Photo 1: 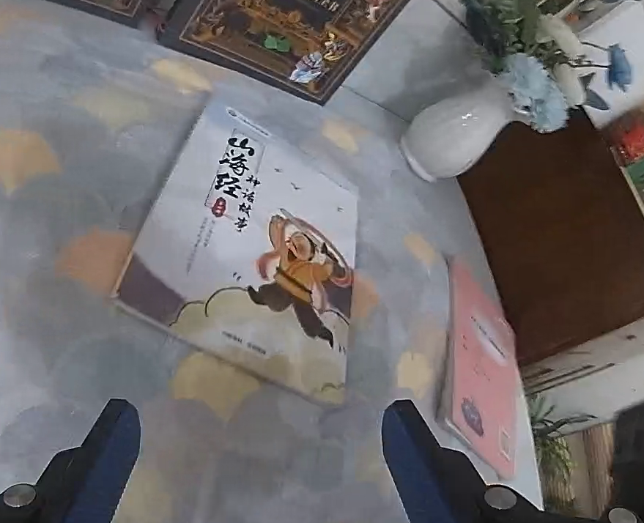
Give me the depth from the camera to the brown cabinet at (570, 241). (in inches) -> 21.4 in
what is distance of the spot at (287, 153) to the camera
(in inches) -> 15.7 in
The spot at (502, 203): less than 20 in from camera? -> No
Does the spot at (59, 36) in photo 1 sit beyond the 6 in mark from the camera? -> Yes
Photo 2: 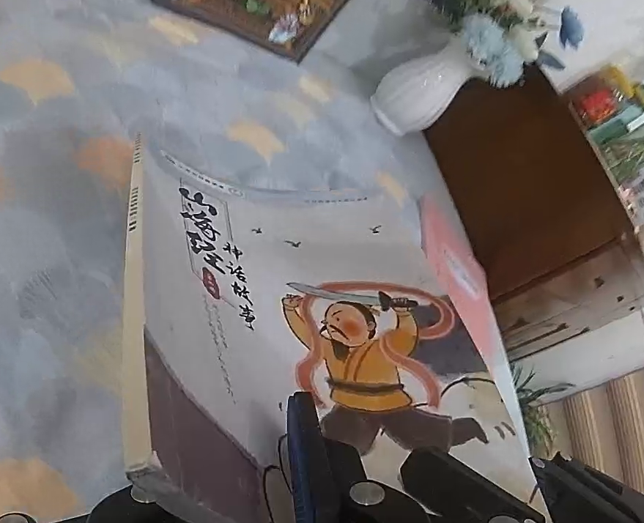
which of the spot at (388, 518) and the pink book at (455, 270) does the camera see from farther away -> The pink book at (455, 270)
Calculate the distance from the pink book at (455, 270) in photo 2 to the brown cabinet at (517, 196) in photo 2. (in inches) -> 6.8 in
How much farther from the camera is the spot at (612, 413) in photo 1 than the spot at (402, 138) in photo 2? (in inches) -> 30.4 in
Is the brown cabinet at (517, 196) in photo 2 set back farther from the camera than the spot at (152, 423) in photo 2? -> Yes
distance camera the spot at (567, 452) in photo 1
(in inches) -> 59.0 in
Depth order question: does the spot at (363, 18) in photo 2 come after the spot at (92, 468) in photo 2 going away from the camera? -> Yes
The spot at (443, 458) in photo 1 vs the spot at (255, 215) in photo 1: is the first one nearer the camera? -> Yes
